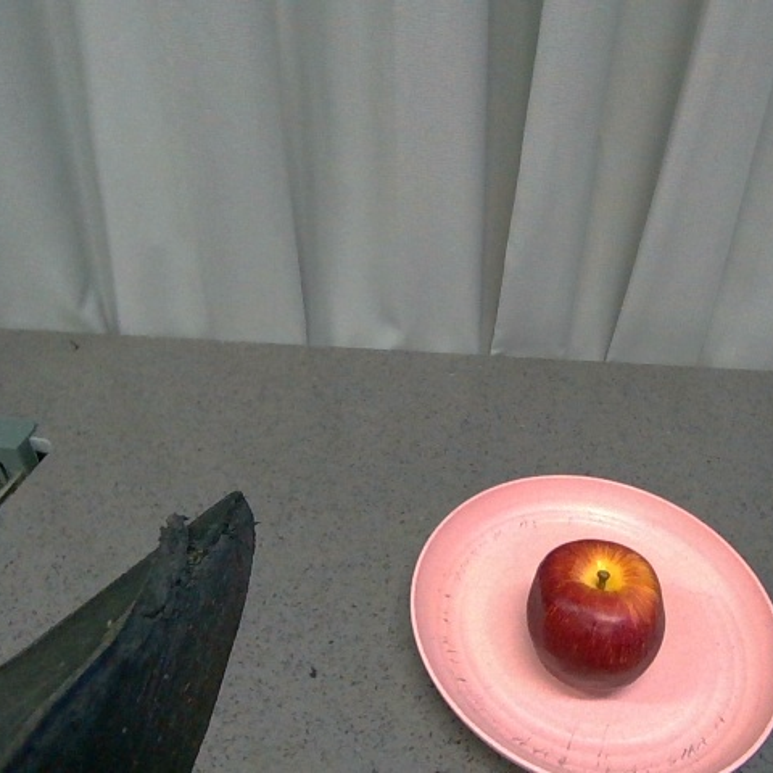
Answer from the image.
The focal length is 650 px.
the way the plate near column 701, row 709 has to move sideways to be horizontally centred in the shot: left.
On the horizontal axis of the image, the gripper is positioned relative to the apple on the left.
